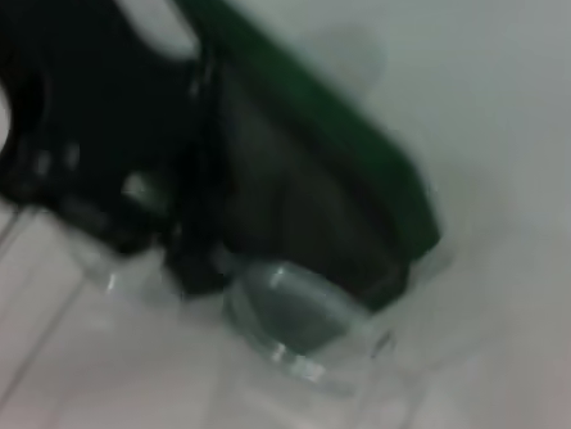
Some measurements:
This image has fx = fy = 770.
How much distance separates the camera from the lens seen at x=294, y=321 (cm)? That's 30.6 centimeters.
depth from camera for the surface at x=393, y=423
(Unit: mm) The surface at x=393, y=423 sits about 291 millimeters away.
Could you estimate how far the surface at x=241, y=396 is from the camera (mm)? The surface at x=241, y=396 sits about 302 millimeters away.
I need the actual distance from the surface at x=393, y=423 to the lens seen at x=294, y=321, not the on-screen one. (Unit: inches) About 2.1 inches, straight-line.
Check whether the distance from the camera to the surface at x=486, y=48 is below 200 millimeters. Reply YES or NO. NO
